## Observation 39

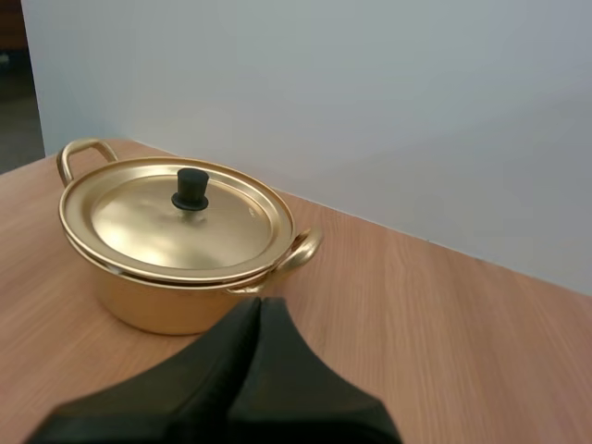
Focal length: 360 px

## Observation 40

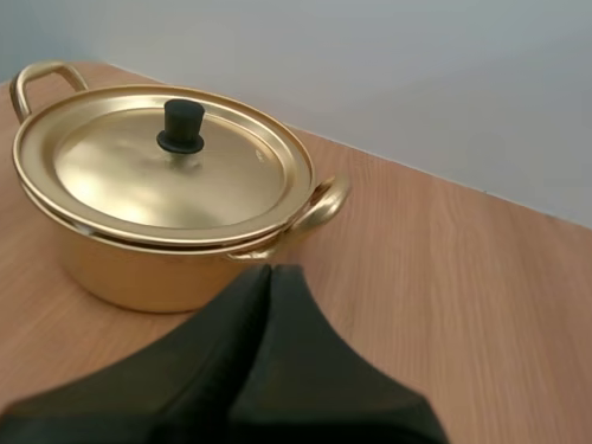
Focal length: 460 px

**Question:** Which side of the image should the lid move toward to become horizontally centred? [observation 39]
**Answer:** right

